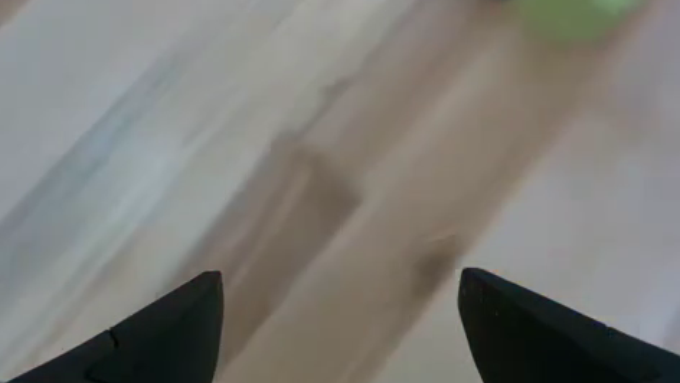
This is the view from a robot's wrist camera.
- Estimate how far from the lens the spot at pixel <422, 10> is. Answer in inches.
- 7.5 inches.
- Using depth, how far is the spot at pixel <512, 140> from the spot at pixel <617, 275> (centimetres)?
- 7.1 centimetres.
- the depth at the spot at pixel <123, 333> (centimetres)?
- 7.0 centimetres.
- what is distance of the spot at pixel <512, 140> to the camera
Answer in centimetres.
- 19.4 centimetres.
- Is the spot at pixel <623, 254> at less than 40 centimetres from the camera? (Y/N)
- Y.
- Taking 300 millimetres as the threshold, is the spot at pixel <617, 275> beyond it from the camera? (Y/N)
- N.
